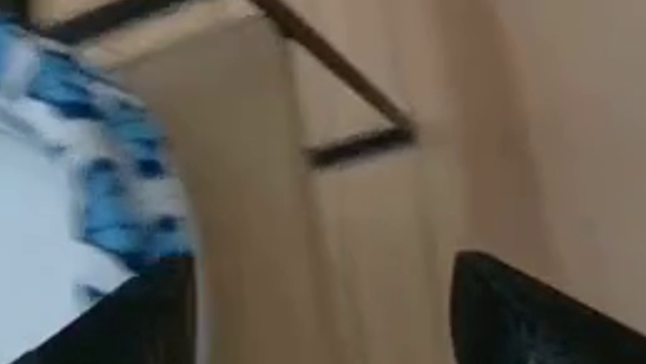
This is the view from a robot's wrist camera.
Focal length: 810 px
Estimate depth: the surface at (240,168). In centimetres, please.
Around 23.5 centimetres.
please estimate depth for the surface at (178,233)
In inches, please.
Looks like 7.4 inches.
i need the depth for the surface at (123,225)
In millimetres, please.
Roughly 173 millimetres from the viewpoint.
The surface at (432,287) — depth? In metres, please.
About 0.358 metres from the camera.
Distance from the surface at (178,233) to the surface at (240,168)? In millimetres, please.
About 51 millimetres apart.
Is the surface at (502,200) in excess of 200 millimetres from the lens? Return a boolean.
true
